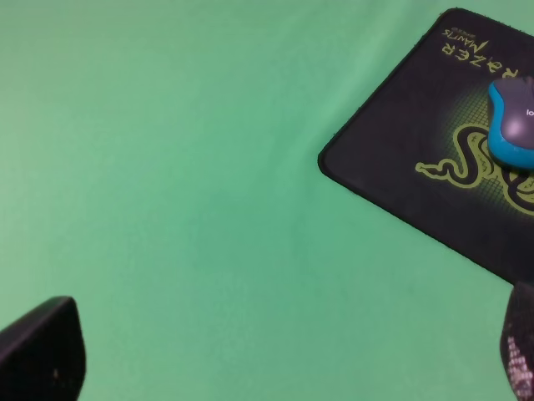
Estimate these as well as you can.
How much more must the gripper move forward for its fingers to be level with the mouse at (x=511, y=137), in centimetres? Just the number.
28.6
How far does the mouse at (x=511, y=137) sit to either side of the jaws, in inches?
7.3 right
